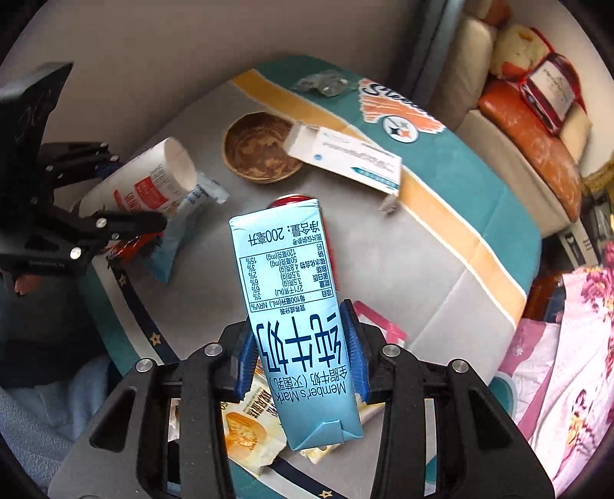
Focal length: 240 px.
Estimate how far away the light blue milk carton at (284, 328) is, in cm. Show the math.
True size ≈ 3.6 cm
Opposite edges: (253, 334), (341, 317)
Size in the image = √((341 - 253)² + (334 - 317)²) = 90 px
Depth = focal length · true size / size in the image = 240 · 3.6 / 90 = 9.6 cm
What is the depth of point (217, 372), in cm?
6.9
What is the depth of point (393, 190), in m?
0.241
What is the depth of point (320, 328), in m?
0.088
